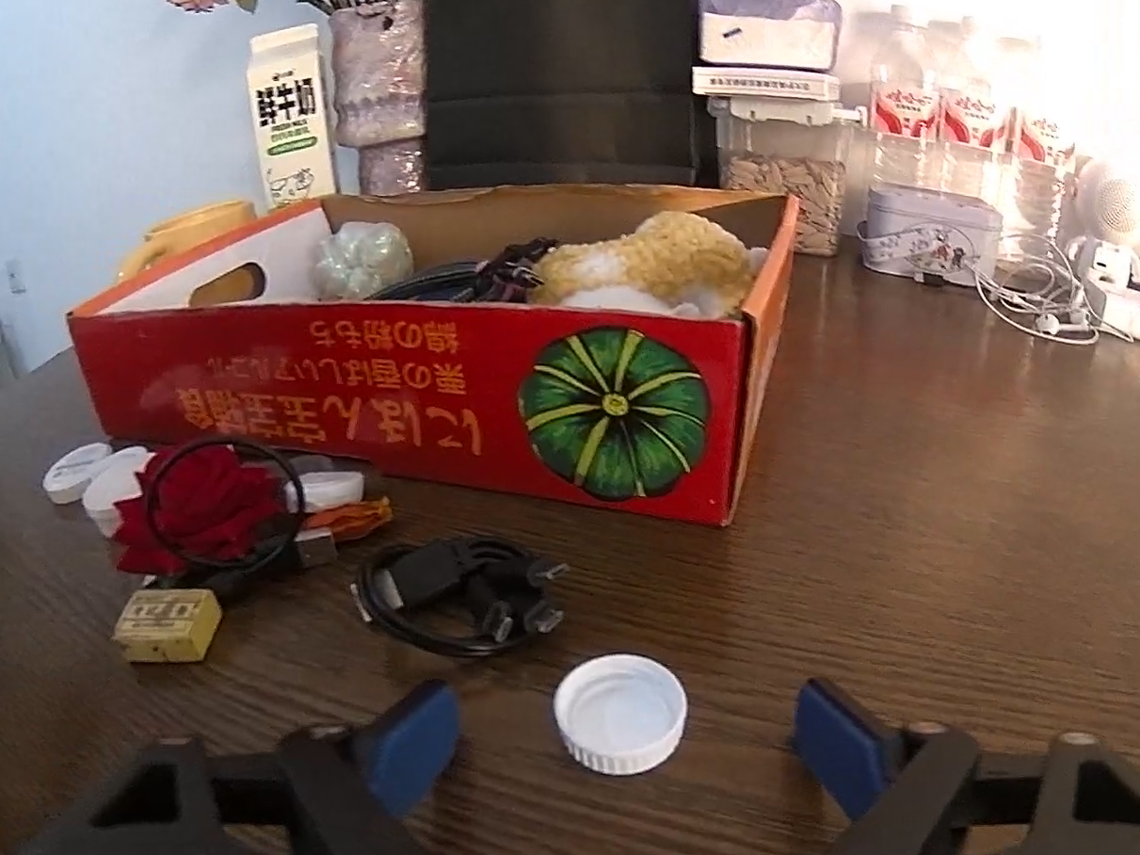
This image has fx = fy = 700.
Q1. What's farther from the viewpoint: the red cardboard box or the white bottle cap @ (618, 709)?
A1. the red cardboard box

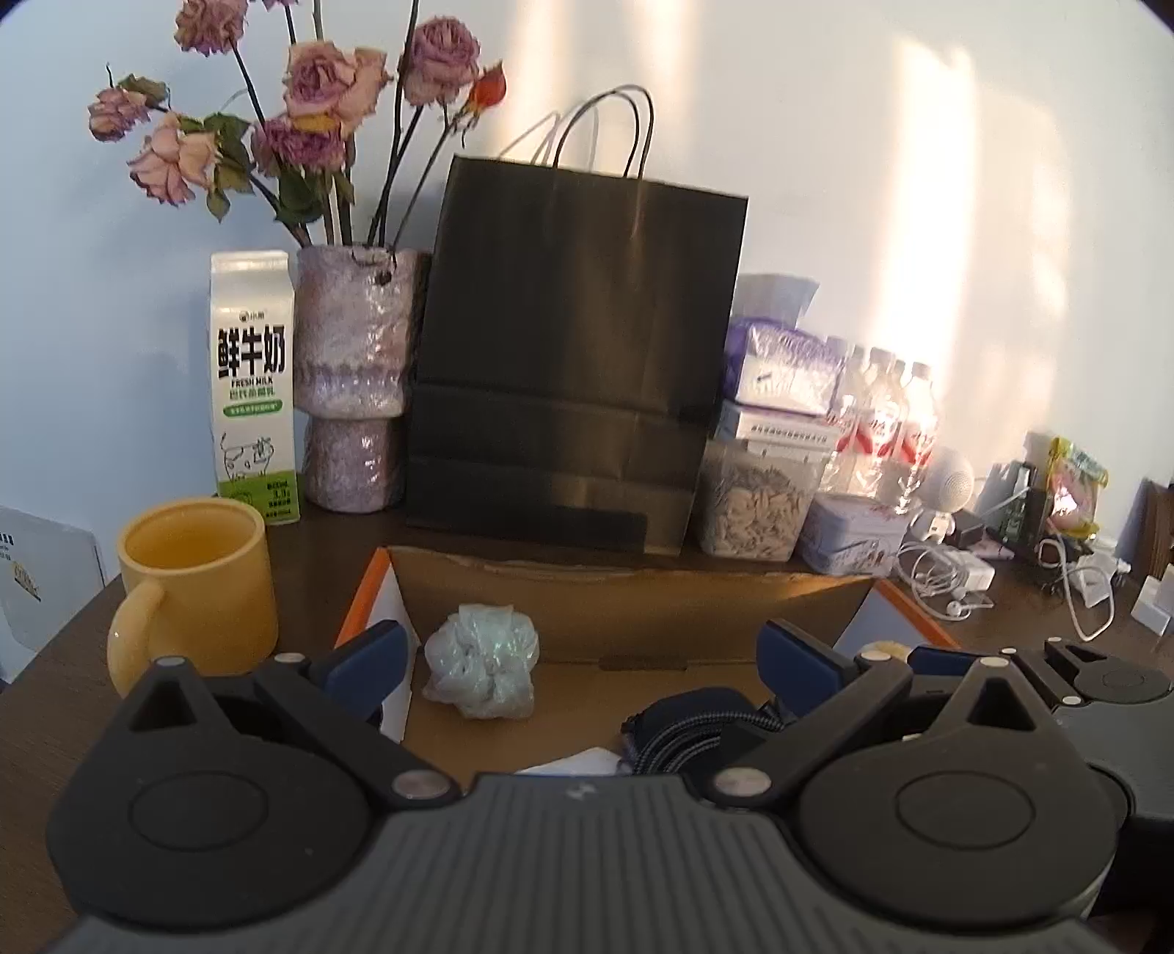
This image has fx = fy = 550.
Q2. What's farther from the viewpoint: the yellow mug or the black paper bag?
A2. the black paper bag

